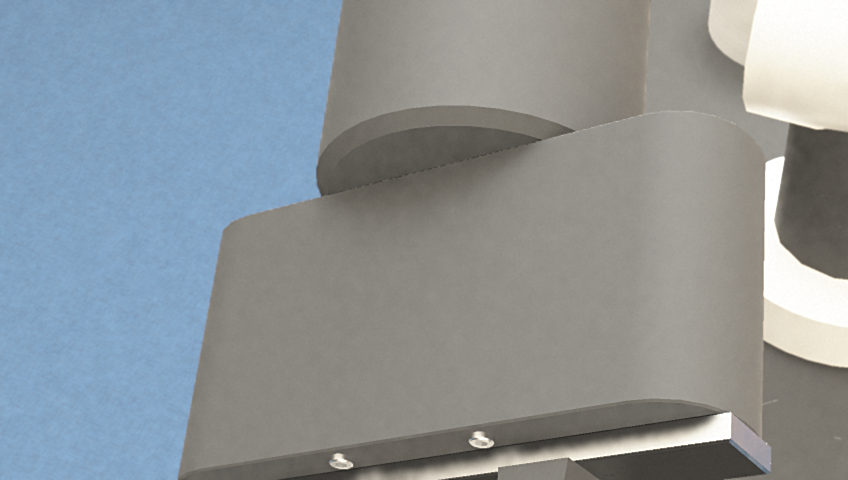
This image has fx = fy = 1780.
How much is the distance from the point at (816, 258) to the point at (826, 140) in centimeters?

7

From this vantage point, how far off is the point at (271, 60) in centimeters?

261

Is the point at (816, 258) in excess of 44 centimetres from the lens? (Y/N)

Y.

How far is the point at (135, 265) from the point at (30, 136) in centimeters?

32

